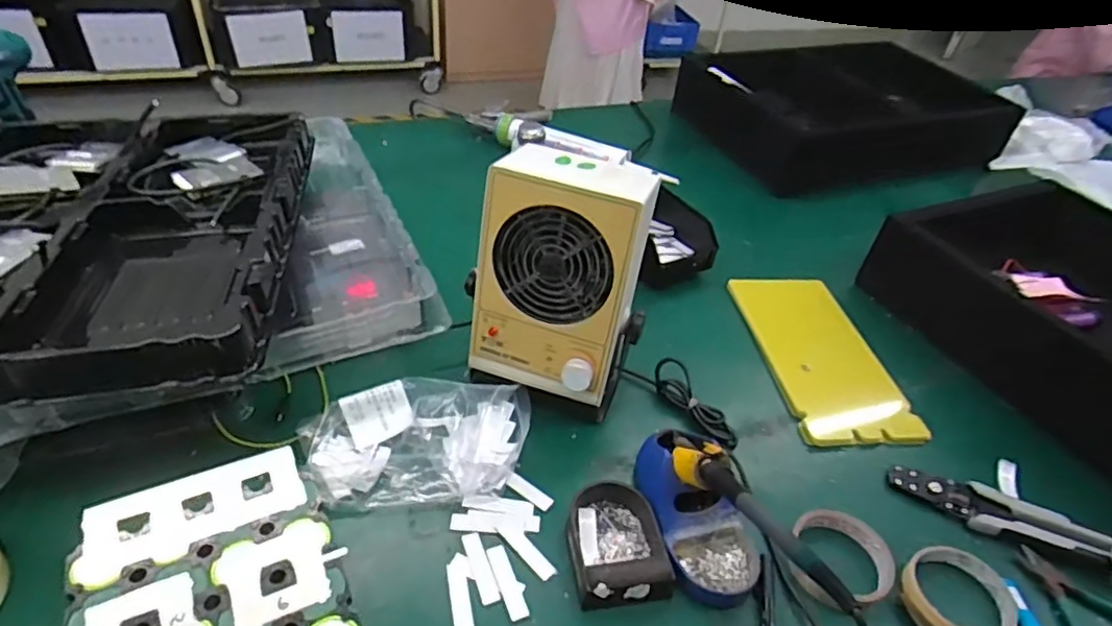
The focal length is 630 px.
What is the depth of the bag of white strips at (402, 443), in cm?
60.4
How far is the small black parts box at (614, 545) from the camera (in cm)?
54.9
